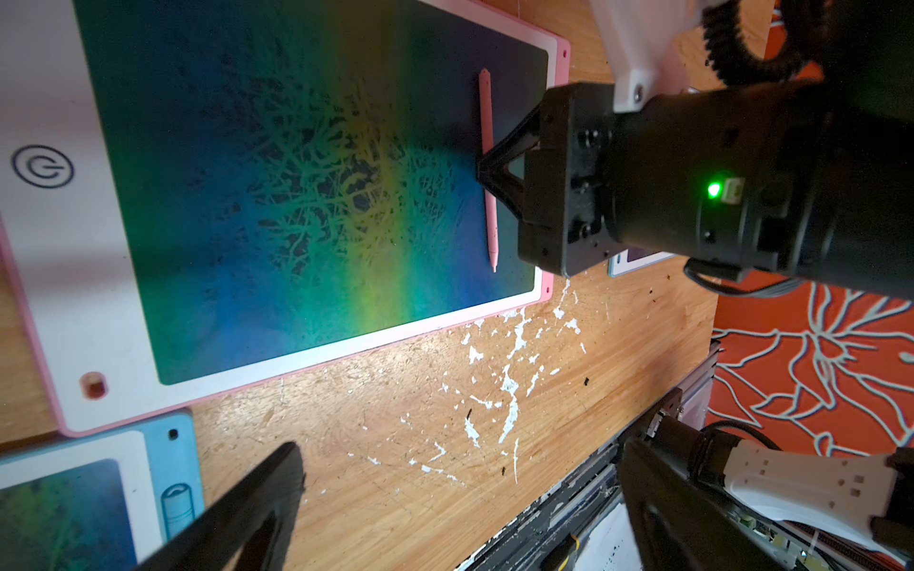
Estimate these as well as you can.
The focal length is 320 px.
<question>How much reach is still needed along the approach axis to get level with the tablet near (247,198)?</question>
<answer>Looks like 7.8 cm.</answer>
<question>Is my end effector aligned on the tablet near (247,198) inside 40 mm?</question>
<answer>No</answer>
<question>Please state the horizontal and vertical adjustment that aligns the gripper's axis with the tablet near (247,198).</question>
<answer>Shift 9.4 cm left and 5.4 cm up.</answer>
